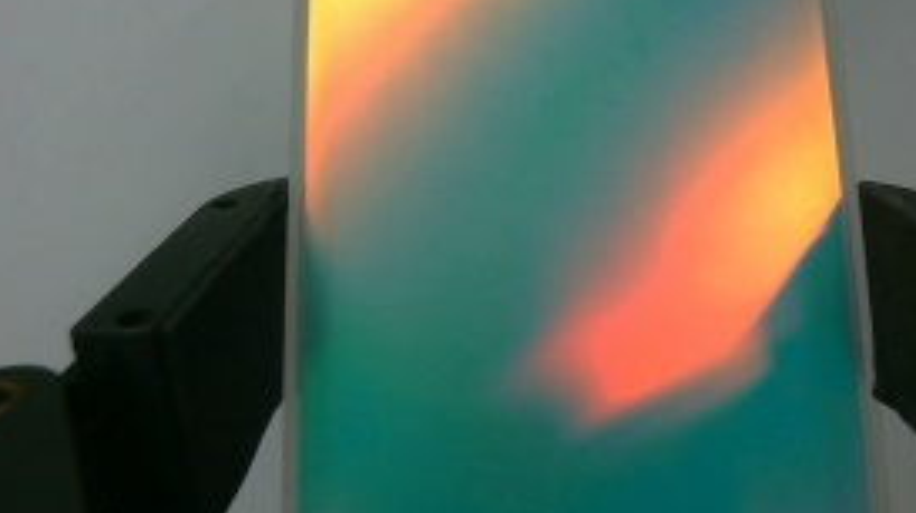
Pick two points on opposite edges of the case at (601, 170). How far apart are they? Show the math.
Physical size ≈ 6.2 cm
Endpoints: (303, 170), (840, 170)
Size in the image = 840 - 303 = 537 px
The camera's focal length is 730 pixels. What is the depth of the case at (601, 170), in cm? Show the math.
Depth = focal length · physical size / size in the image = 730 · 6.2 / 537 = 8.4 cm
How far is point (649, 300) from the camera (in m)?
0.082
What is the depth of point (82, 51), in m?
0.216
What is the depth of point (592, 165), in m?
0.084
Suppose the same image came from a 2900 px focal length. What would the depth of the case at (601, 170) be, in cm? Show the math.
Depth = focal length · physical size / size in the image = 2900 · 6.2 / 537 = 33.5 cm
